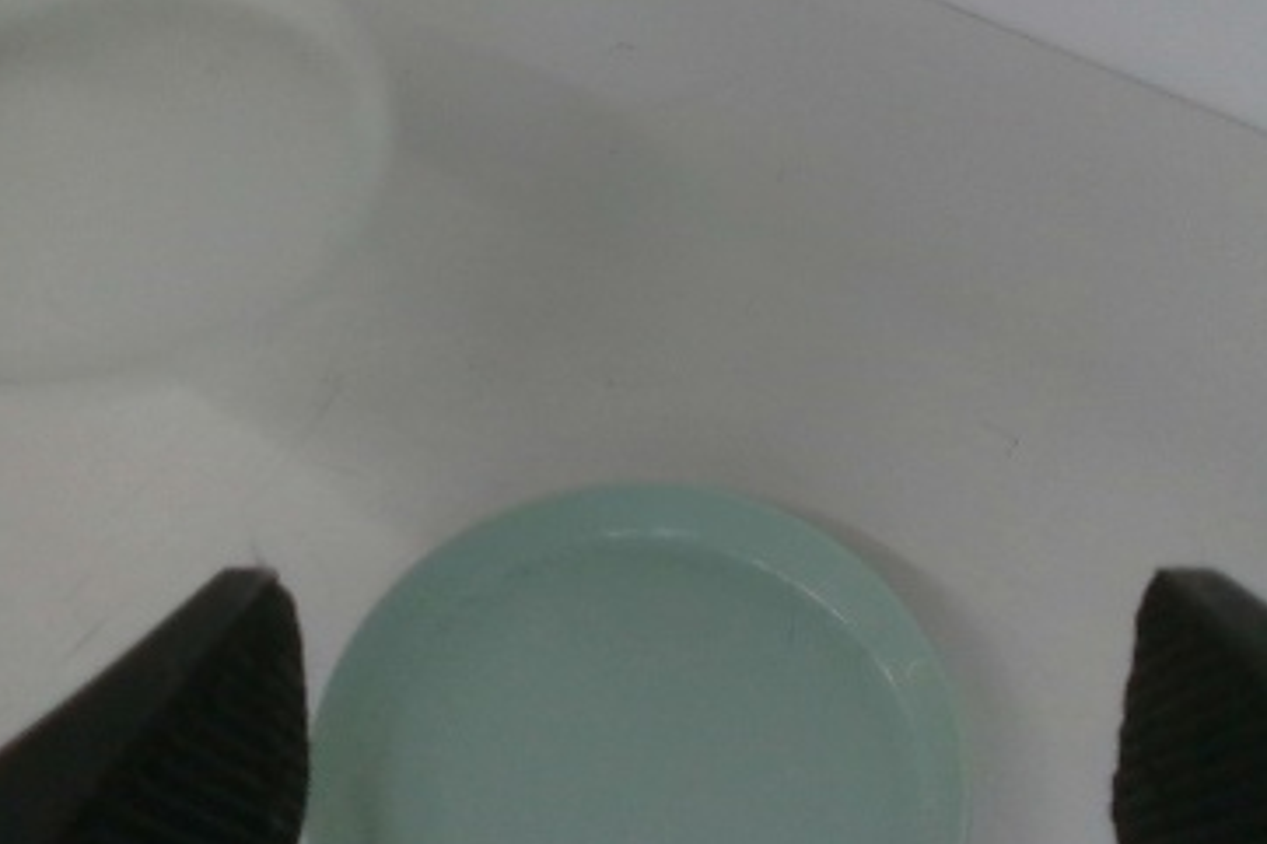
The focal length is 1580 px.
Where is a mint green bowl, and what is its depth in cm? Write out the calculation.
Position in the image: (631, 691)
Edges: (330, 682), (946, 682)
Apparent size = 946 - 330 = 616 px
Physical size: about 18.3 cm
Depth = focal length * physical size / apparent size = 1580 * 18.3 / 616 = 46.9 cm
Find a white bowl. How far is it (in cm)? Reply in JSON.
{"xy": [96, 148], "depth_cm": 55.8}
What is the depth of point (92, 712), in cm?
9.2
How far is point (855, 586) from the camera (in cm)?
49.7
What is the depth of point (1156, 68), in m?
0.682
